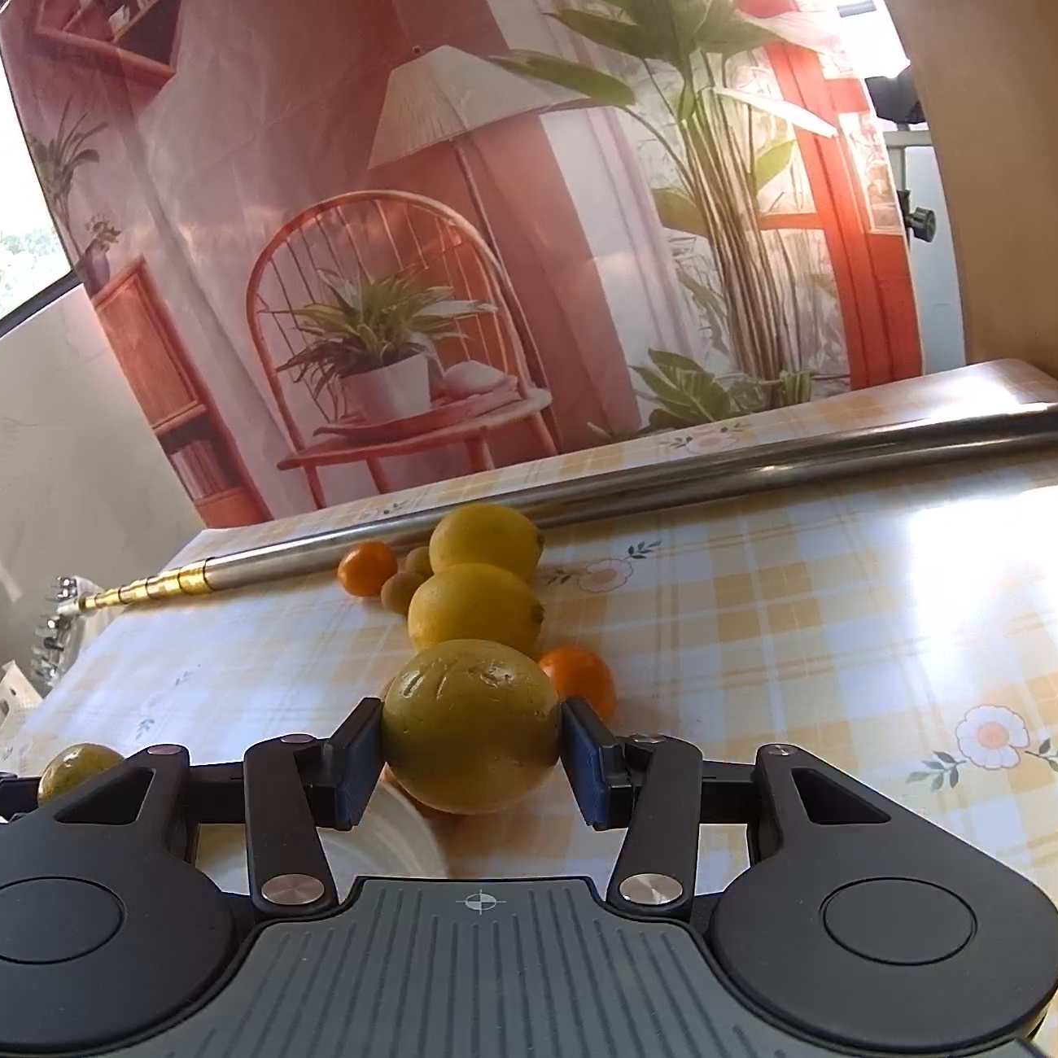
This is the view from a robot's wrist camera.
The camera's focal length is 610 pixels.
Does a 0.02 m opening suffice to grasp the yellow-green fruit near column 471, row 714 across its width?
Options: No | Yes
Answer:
No
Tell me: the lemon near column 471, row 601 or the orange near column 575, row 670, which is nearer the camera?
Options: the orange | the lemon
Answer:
the orange
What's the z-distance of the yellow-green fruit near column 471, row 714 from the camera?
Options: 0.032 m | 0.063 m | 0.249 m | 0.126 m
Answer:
0.126 m
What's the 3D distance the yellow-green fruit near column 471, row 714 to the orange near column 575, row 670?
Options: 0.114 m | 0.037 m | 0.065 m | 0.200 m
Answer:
0.114 m
